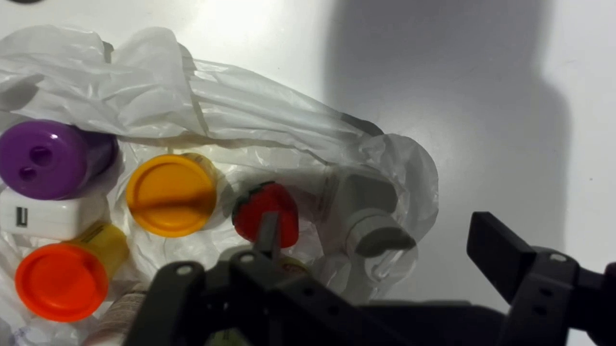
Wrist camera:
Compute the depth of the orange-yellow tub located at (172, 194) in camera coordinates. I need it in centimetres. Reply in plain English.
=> Roughly 21.2 cm.
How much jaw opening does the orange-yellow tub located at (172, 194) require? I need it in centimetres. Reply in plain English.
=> About 5.2 cm, judging by the image.
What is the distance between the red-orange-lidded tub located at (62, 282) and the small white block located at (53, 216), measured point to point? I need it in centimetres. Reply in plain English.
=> Close to 4.2 cm.
